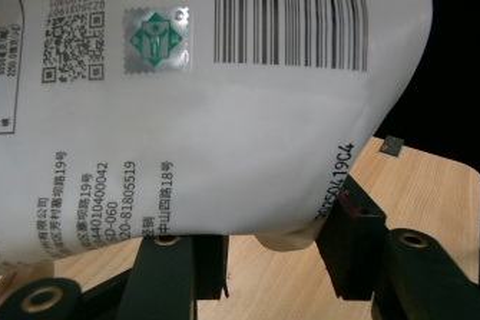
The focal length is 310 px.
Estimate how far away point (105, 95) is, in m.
0.07
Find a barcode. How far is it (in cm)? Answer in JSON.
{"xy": [290, 32], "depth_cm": 6.3}
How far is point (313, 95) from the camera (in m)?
0.06
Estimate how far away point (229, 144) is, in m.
0.06
